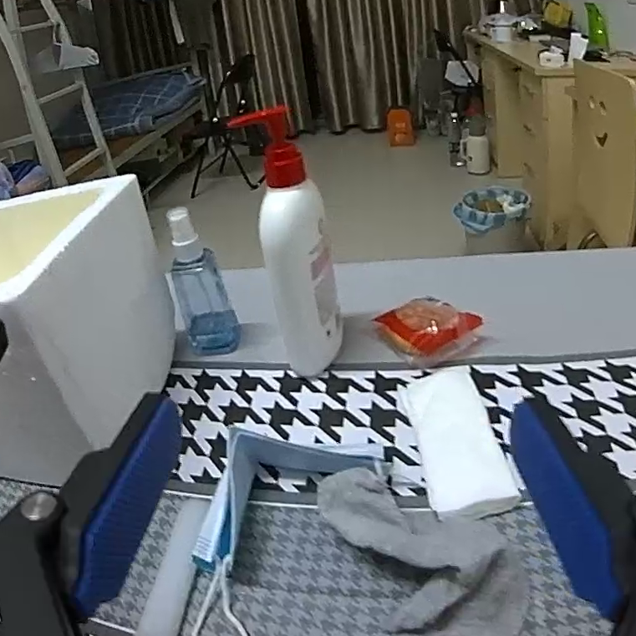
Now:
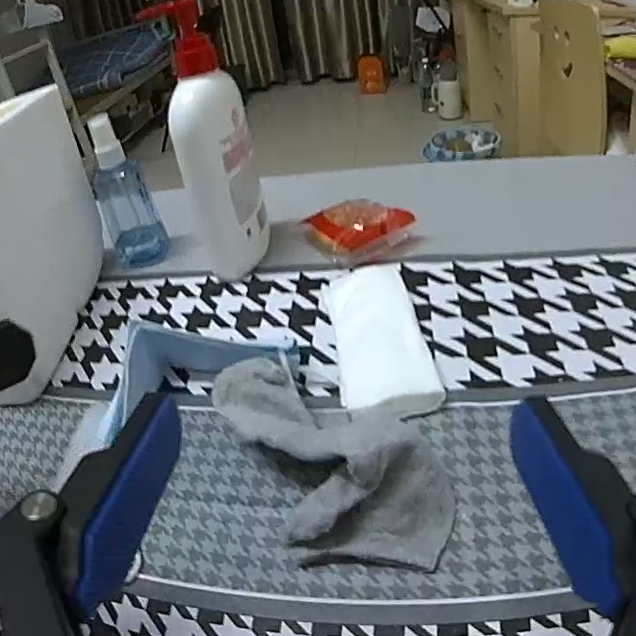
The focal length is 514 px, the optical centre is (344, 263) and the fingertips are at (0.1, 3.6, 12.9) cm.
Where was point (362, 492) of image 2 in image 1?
[463, 591]
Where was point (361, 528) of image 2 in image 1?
[456, 617]
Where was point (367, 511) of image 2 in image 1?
[463, 604]
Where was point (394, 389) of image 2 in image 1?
[479, 494]
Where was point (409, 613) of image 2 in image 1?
out of view
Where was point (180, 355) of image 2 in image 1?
[272, 456]
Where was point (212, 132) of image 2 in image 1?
[302, 242]
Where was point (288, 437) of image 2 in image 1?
[402, 547]
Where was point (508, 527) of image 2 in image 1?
[573, 609]
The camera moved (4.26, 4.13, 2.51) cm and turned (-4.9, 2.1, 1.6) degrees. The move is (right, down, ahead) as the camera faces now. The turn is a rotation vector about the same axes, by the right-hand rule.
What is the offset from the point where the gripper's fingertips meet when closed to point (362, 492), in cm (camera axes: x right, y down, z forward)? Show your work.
Same point in image 1: (463, 591)
Lens distortion: too large to triangulate
Depth ~ 17.7 cm
Right of the camera ~ 0.6 cm
Down from the camera ~ 8.5 cm
Offset = (right, down, depth) - fingertips = (0.6, 8.5, 17.7) - (0.1, 3.6, 12.9) = (0.5, 4.9, 4.8) cm
Between the fingers? no
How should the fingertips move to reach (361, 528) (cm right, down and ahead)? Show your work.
Same point in image 1: (456, 617)
Lens distortion: too large to triangulate
Depth ~ 18.5 cm
Right of the camera ~ 0.7 cm
Down from the camera ~ 10.5 cm
Offset = (right, down, depth) - fingertips = (0.7, 10.5, 18.5) - (0.1, 3.6, 12.9) = (0.6, 6.9, 5.6) cm
Between the fingers? no
